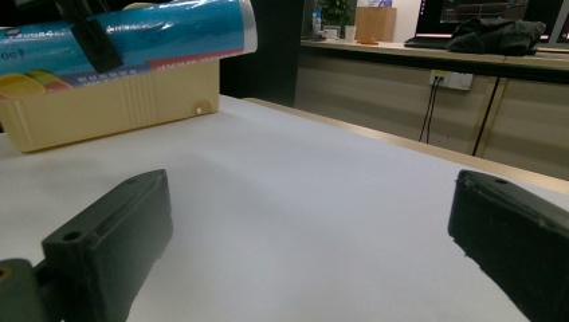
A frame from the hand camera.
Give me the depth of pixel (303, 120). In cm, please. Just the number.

56.6

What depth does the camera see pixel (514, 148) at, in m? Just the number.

1.275

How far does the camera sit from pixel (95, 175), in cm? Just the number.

35.0

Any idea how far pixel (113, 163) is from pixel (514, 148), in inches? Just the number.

60.2

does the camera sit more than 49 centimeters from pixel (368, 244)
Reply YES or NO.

NO.

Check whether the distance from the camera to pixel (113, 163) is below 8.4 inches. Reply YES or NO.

NO.

